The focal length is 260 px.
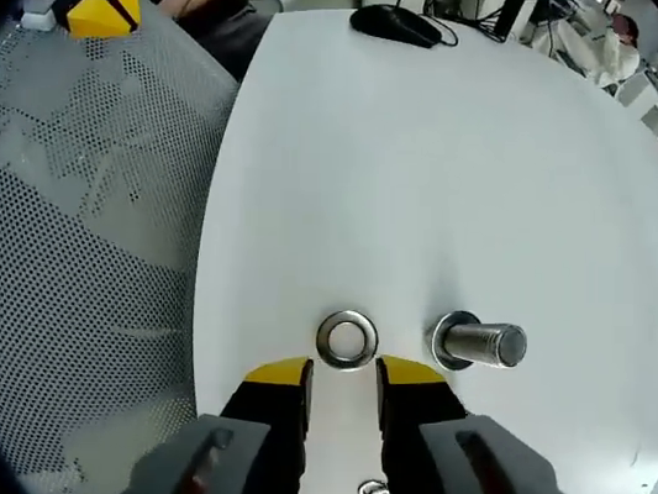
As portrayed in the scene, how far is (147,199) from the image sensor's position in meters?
0.162

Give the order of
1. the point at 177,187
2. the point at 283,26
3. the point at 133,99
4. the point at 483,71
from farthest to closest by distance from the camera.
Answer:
the point at 283,26 → the point at 483,71 → the point at 177,187 → the point at 133,99

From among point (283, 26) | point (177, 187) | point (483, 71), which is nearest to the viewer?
point (177, 187)

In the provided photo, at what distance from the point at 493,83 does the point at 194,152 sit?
12.95 inches

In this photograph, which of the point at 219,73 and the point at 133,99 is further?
the point at 219,73

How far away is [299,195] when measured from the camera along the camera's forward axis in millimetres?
177

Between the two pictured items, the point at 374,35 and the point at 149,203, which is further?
the point at 374,35

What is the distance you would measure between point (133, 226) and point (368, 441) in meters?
0.219

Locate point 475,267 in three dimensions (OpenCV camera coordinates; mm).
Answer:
(101, 14, 159)

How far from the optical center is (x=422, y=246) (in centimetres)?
16.4

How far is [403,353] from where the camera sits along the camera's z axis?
0.146 meters

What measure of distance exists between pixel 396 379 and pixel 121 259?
0.186 metres

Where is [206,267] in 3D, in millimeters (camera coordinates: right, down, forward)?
(-84, 14, 165)

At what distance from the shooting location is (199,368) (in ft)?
0.479

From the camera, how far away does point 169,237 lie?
0.596 feet

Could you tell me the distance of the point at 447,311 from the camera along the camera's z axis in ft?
0.497

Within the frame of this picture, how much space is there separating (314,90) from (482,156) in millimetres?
160

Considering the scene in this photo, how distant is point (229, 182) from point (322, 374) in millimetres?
150

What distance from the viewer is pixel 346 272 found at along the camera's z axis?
0.529ft

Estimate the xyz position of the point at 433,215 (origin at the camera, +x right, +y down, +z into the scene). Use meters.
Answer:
(0.073, -0.022, 0.170)

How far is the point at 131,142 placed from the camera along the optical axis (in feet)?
0.463

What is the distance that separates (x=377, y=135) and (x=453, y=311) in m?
0.143

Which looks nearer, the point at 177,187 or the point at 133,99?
the point at 133,99
